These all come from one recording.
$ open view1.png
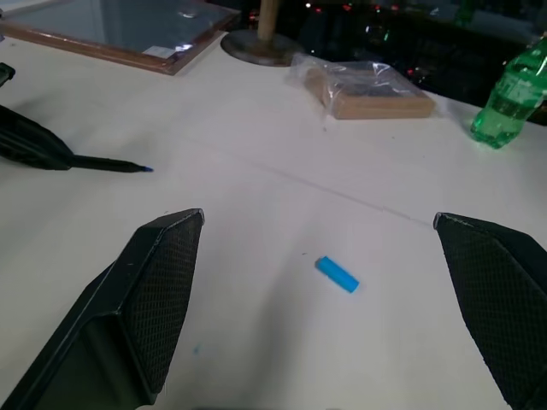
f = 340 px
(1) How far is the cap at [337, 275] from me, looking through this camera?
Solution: 0.252 metres
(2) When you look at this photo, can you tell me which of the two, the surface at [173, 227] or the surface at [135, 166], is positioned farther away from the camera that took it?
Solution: the surface at [135, 166]
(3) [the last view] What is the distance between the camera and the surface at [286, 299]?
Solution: 0.235 metres
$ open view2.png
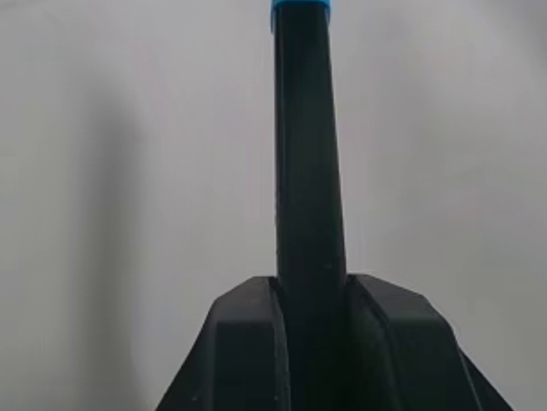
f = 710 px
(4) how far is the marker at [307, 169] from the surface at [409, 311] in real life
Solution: 0.029 metres
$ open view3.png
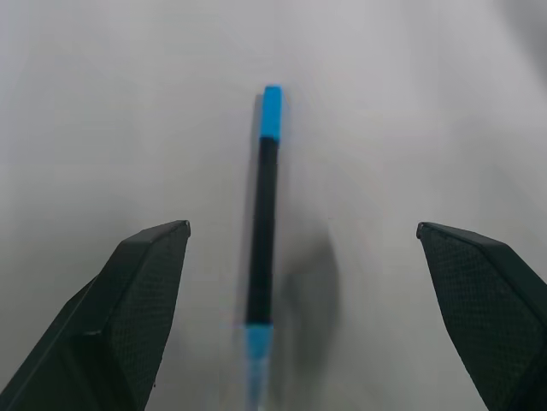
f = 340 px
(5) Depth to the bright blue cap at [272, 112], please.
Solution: 0.152 metres
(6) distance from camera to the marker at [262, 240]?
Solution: 0.128 metres
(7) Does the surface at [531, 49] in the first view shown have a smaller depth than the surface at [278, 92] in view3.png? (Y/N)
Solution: N
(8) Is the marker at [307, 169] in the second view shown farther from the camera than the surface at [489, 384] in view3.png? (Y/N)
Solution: Y
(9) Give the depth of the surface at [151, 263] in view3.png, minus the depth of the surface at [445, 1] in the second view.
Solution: -0.164 metres
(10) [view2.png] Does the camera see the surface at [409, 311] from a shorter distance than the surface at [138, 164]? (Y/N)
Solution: Y
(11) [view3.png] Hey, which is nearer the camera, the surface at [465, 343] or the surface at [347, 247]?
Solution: the surface at [465, 343]
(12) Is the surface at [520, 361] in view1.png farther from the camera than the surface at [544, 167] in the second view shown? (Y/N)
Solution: N
